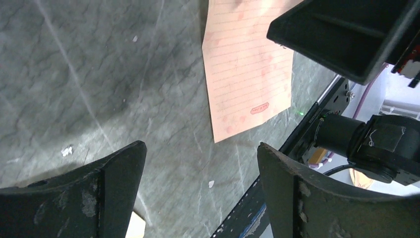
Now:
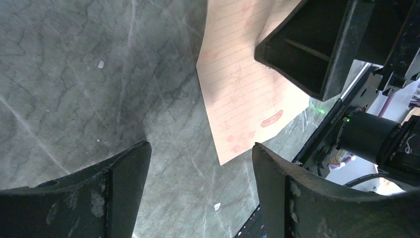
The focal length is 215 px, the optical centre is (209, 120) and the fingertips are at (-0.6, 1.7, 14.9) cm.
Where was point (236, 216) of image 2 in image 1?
[227, 198]
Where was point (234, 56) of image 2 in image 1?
[233, 47]
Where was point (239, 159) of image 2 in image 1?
[231, 141]
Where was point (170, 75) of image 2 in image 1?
[183, 56]
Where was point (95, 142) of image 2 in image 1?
[122, 101]
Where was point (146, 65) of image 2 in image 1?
[167, 45]
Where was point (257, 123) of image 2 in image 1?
[248, 110]
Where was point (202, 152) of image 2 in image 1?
[202, 127]
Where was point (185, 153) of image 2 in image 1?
[189, 126]
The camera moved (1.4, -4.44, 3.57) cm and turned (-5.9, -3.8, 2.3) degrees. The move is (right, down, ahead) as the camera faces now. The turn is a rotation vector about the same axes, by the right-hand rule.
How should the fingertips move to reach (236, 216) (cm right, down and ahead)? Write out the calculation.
Same point in image 1: (227, 198)
Lens distortion: small
With the camera's turn undone = (227, 198) rotated by (5.9, 3.8, -2.3) degrees = (243, 173)
Disparity in y = 173 − 216 = -43 px
Pixels from centre = 173 − 120 = 53 px
Depth = (focal length × move down − pixels from centre × move ahead) ÷ disparity = (215 × (-4.44) − 53 × 3.57) ÷ (-43) = (-954.6 − 189.21) ÷ (-43) = -1143.81 ÷ (-43) = 26.6 cm
Right of the camera = (x − centre x) × depth ÷ focal length = (236 − 209) × 26.6 ÷ 215 = 3.3 cm
Down from the camera = (y − centre y) × depth ÷ focal length = (216 − 120) × 26.6 ÷ 215 = 11.9 cm
Offset = (right, down, depth) − fingertips = (3.3, 11.9, 26.6) − (-0.6, 1.7, 14.9) = (3.9, 10.2, 11.7) cm
If I closed now, would that point be between the fingertips? no
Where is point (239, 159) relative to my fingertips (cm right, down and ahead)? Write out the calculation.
Same point in image 1: (231, 141)
Lens distortion: small
With the camera's turn undone = (231, 141) rotated by (5.9, 3.8, -2.3) degrees = (246, 118)
Disparity in y = 118 − 159 = -41 px
Pixels from centre = 118 − 120 = -2 px
Depth = (focal length × move down − pixels from centre × move ahead) ÷ disparity = (215 × (-4.44) − (-2) × 3.57) ÷ (-41) = (-954.6 − (-7.14)) ÷ (-41) = -947.46 ÷ (-41) = 23.1 cm
Right of the camera = (x − centre x) × depth ÷ focal length = (239 − 209) × 23.1 ÷ 215 = 3.2 cm
Down from the camera = (y − centre y) × depth ÷ focal length = (159 − 120) × 23.1 ÷ 215 = 4.2 cm
Offset = (right, down, depth) − fingertips = (3.2, 4.2, 23.1) − (-0.6, 1.7, 14.9) = (3.8, 2.5, 8.2) cm
If I closed now, would that point be between the fingertips? no
